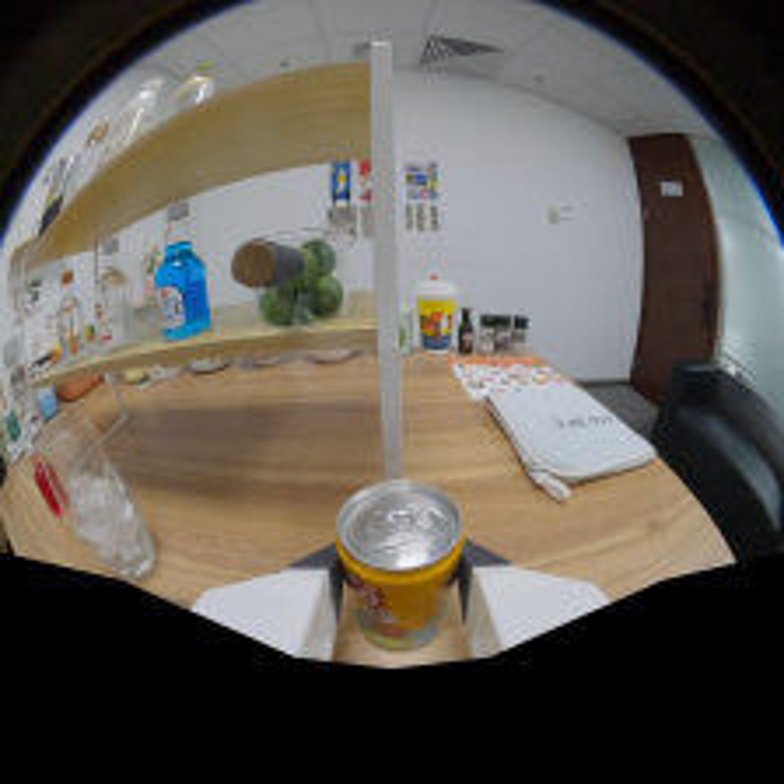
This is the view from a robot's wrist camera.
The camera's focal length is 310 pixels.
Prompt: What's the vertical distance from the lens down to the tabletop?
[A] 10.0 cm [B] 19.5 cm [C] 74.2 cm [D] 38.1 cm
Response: [B]

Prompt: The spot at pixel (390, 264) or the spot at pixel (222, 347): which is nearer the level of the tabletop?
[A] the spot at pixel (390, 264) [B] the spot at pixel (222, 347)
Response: [B]

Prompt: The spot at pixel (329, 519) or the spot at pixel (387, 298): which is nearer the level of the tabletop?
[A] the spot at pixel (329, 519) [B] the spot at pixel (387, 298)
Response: [A]

